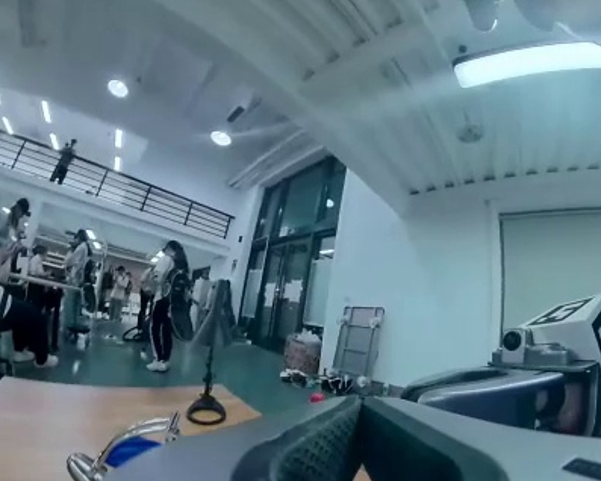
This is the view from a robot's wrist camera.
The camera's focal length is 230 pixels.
| distance from camera to the spot at pixel <409, 229> | 269 cm |
| farther object (the spot at pixel <259, 260> | the spot at pixel <191, 416>) | The spot at pixel <259, 260> |
| the spot at pixel <238, 359>–the spot at pixel <191, 416> distance | 316 cm |
| estimated 3D distance, the spot at pixel <259, 260> to the spot at pixel <409, 229> | 378 cm |
